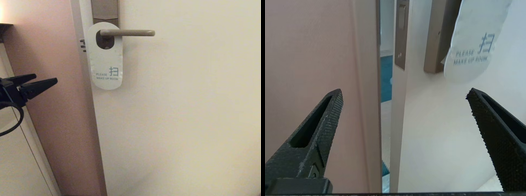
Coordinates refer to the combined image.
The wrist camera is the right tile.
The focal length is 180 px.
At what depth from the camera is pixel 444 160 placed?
0.522 metres

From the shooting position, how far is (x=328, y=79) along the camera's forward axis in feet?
1.027

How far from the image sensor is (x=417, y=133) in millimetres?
361

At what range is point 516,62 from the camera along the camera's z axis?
1.609 feet

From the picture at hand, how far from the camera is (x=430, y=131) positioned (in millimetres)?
385

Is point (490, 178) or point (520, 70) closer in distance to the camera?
point (520, 70)

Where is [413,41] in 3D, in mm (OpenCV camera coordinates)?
(23, -75, 237)

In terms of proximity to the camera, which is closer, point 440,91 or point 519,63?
point 440,91

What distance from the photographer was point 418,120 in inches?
13.18

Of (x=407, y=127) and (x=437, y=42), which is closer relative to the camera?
(x=437, y=42)

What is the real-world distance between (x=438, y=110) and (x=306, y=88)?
0.250m

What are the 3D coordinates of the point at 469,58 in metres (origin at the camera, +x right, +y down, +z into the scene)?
(0.096, -0.051, 0.231)

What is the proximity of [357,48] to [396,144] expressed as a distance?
20.7cm

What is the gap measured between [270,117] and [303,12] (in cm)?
18.4

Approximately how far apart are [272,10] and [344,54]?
0.366 ft

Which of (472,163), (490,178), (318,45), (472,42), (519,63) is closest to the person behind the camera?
(472,42)

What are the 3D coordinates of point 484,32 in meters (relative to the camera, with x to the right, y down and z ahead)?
(0.109, -0.079, 0.219)

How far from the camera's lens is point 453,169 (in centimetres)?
60.8

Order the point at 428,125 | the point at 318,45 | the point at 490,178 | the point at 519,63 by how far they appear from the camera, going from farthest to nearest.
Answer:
the point at 490,178 > the point at 519,63 > the point at 428,125 > the point at 318,45

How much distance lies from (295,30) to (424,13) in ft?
0.608

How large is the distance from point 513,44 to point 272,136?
0.560m

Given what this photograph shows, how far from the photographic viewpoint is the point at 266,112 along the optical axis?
28.8cm

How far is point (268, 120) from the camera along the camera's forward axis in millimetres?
295
